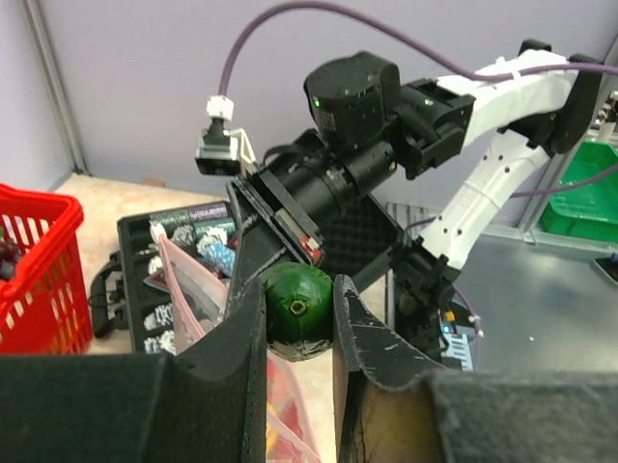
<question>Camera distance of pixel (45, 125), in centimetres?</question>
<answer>About 86.3 centimetres.</answer>
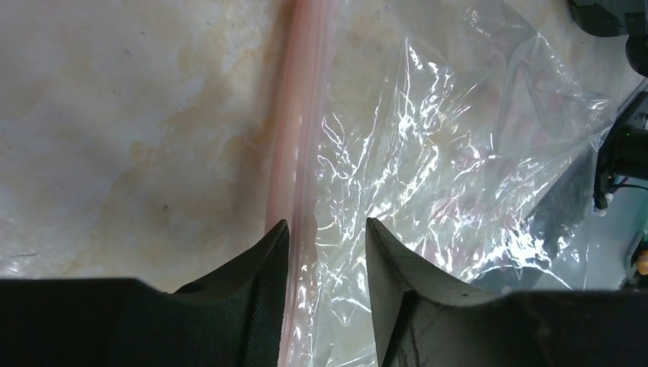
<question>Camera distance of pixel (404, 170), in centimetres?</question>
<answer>About 21.5 centimetres.</answer>
